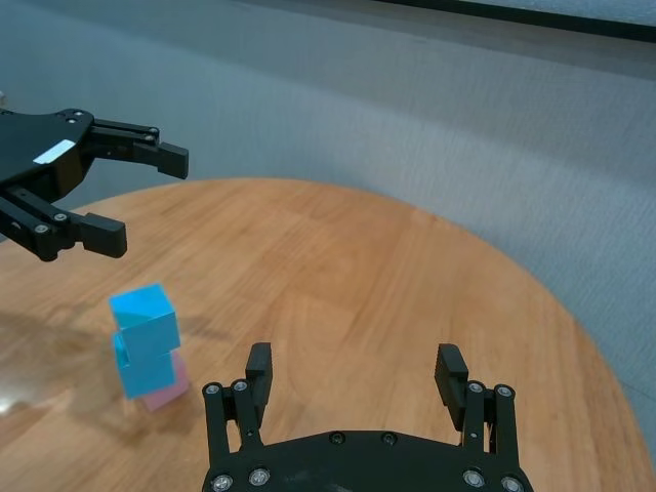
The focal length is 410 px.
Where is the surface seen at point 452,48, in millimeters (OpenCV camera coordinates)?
(141, -226, 454)

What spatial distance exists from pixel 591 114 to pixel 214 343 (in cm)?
42.0

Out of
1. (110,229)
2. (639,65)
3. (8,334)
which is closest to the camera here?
(110,229)

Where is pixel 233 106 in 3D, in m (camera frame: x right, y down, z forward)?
(-0.166, -0.250, 0.708)

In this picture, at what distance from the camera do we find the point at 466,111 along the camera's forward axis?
47.2 centimetres

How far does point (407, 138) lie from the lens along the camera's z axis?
0.534m

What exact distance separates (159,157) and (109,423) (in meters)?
0.178

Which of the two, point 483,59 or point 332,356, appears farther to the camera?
point 483,59

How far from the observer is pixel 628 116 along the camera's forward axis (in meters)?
0.382

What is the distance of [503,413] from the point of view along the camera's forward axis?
13.0cm

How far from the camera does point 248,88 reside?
0.669 metres

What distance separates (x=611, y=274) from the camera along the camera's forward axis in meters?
0.447

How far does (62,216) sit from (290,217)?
13.20 inches

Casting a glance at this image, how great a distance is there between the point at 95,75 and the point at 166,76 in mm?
299

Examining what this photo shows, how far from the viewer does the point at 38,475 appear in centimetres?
23.6

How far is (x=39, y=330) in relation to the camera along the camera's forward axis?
0.322 metres

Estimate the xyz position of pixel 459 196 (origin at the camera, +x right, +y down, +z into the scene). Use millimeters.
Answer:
(170, -67, 521)

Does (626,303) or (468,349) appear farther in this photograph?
(626,303)

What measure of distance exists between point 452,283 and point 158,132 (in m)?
0.316

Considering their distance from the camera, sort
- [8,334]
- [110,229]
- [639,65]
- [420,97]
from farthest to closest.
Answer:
[420,97] > [639,65] > [8,334] > [110,229]

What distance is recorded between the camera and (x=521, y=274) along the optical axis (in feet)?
1.494

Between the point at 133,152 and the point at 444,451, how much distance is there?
236 mm

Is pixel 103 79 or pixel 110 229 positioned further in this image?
pixel 103 79
